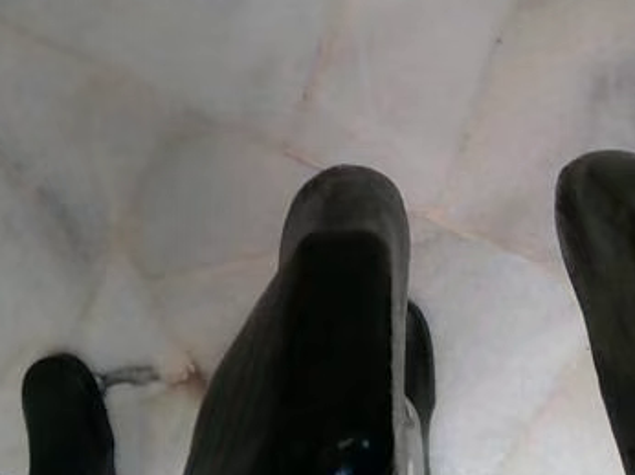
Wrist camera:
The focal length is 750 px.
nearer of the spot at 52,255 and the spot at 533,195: spot at 533,195
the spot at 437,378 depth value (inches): 25.6
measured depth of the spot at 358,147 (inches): 25.9
